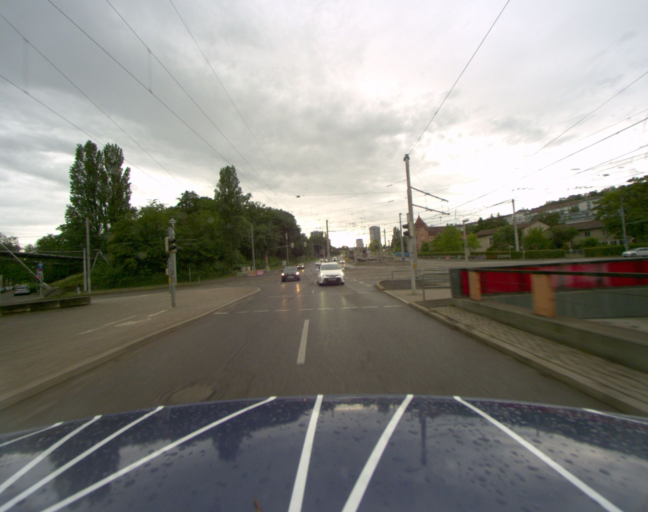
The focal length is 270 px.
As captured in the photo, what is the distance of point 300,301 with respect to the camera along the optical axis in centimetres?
1152

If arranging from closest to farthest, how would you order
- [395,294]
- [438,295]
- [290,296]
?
1. [438,295]
2. [395,294]
3. [290,296]

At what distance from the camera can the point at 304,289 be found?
1666cm

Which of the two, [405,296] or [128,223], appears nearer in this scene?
[405,296]

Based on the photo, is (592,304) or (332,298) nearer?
(592,304)

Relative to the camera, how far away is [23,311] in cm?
1540

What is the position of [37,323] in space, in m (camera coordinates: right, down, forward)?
(-14.53, 3.45, 13.20)

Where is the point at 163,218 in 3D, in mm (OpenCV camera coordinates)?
(-27658, -6411, 45570)

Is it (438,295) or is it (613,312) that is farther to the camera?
(438,295)

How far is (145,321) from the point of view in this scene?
861 centimetres

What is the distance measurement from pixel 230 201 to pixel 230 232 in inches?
241

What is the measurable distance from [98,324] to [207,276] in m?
38.7

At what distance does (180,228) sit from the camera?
45.4m

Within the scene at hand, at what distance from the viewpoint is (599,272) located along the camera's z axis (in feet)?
22.2

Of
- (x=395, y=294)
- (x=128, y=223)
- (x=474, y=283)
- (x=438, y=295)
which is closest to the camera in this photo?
(x=474, y=283)

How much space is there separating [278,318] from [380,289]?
6606 mm

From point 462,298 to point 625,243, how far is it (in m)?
66.9

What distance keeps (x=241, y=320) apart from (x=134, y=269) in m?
45.7

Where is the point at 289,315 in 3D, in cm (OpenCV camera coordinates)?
(-109, 187, 832)

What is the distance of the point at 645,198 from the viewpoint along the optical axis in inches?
2014

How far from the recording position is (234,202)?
5175cm

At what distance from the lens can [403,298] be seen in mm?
9801

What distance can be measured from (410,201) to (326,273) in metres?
8.50
